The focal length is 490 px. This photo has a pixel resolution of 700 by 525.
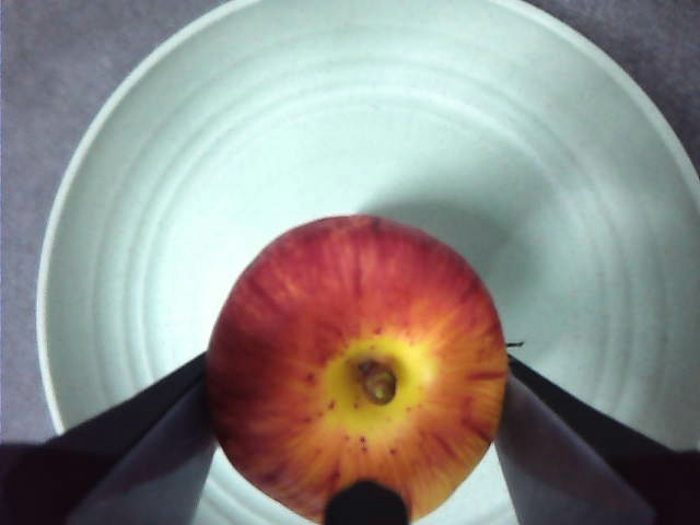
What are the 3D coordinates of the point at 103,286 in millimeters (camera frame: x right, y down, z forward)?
(-85, 8, 165)

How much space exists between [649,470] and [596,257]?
0.271 ft

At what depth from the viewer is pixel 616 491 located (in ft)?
0.270

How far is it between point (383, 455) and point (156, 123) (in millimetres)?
124

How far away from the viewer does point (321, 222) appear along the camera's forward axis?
4.33 inches

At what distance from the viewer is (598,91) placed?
0.461ft

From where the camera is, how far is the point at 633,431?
9.0cm

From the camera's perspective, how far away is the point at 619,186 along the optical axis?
0.151 meters

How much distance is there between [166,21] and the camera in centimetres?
17.4

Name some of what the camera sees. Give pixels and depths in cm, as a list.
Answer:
- plate [329,131]: 16.4 cm
- apple [356,366]: 9.9 cm

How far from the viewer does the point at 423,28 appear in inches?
5.86

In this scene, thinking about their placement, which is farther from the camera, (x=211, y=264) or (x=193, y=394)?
(x=211, y=264)

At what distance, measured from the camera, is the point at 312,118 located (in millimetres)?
164

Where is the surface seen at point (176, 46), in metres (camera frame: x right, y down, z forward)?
(-0.056, -0.066, 0.152)

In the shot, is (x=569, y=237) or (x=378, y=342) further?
(x=569, y=237)

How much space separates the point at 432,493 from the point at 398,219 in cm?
8.5

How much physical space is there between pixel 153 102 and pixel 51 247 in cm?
5.6
